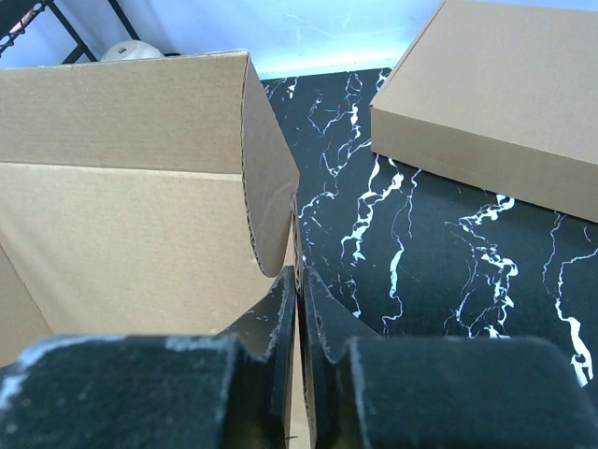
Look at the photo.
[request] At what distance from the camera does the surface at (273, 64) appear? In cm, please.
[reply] Close to 53.9 cm.
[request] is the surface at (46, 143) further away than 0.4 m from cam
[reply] nope
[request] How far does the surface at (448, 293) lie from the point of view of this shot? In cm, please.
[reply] Its depth is about 32.3 cm.
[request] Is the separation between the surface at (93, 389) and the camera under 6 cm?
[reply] yep
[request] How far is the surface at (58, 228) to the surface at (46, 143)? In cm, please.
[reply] About 6.7 cm, straight-line.
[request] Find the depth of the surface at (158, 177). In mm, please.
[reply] Roughly 171 mm.
